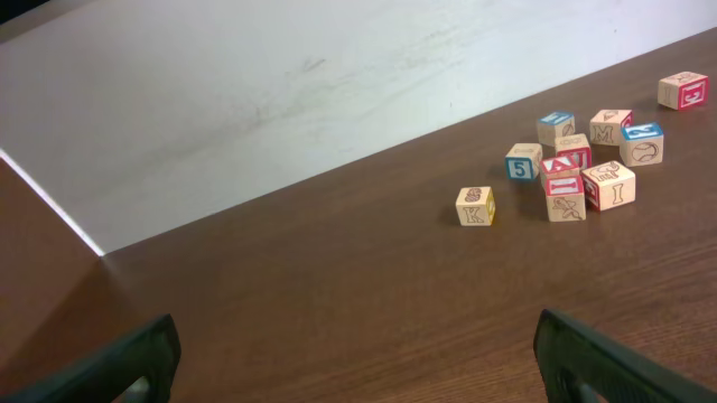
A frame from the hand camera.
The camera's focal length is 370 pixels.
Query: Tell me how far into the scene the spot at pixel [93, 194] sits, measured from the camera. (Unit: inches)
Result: I'd estimate 25.2 inches.
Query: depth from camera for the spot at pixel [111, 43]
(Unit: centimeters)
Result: 52.2 centimeters or so.
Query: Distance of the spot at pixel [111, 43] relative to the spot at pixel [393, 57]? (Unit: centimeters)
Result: About 41.3 centimeters apart.
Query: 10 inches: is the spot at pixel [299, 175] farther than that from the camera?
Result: Yes
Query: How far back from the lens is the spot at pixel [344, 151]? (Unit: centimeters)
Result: The spot at pixel [344, 151] sits about 62.4 centimeters away.
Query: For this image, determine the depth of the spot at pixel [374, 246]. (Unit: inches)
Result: Roughly 16.0 inches from the viewpoint.
